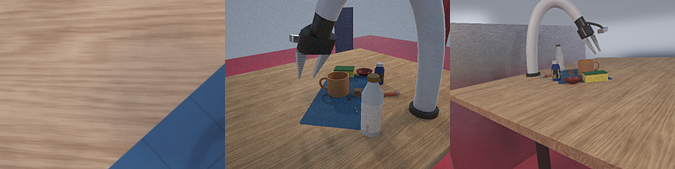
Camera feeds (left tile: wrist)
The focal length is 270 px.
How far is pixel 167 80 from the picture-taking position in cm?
21.8

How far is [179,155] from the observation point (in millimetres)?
218

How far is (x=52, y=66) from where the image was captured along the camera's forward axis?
0.750 ft

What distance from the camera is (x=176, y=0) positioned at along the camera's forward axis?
216mm

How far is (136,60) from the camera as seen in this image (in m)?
0.221

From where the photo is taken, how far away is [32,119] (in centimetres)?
23.2

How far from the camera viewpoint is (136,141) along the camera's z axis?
0.222 metres

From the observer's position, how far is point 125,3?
221mm

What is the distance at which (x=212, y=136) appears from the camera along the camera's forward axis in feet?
0.707
